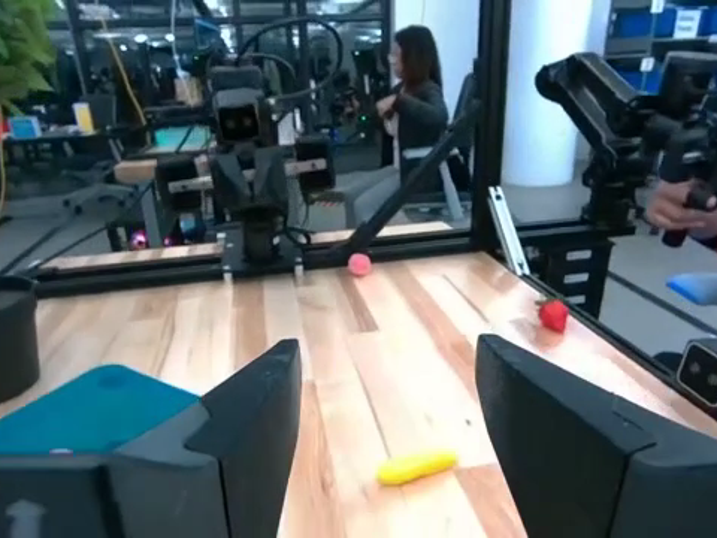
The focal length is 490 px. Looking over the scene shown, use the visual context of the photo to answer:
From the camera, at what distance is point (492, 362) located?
3.78 inches

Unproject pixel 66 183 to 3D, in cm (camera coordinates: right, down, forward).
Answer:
(-265.0, -78.0, 427.4)

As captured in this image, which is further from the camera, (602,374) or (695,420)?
(602,374)

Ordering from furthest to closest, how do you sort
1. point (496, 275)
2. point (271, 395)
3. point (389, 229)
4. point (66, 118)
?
1. point (66, 118)
2. point (389, 229)
3. point (496, 275)
4. point (271, 395)

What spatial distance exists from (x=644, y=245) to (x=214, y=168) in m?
3.71

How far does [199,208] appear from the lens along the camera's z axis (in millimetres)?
538

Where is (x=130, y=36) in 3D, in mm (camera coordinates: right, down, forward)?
(-1896, -1933, 3945)

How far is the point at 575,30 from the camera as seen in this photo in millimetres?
4389

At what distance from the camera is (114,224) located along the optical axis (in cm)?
257.5

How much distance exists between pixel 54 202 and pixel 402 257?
4465 millimetres

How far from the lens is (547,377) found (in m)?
0.08

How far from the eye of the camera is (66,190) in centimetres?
428.2

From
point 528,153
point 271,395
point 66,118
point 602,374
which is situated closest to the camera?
point 271,395

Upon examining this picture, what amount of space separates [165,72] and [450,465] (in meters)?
3.96

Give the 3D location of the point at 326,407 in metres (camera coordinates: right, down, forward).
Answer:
(-0.030, 0.129, 0.451)

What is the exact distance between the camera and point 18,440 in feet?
1.10

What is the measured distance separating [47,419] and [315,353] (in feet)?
0.87

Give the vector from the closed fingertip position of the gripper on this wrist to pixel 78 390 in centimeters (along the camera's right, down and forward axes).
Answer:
(-22.9, 7.7, 26.4)

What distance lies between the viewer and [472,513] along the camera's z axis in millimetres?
337

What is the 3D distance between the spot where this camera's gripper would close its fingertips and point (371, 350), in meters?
0.44

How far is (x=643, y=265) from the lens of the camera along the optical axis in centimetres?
317.3

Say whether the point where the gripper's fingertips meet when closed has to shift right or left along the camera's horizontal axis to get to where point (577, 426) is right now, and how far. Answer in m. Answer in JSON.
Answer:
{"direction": "right", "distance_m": 0.024}

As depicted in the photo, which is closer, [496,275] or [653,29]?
[496,275]

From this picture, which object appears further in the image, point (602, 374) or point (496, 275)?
point (496, 275)

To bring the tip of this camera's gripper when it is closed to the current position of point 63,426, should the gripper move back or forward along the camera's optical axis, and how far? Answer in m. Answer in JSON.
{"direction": "forward", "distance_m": 0.254}

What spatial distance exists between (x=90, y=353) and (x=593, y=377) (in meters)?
0.55

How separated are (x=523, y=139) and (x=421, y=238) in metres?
4.22
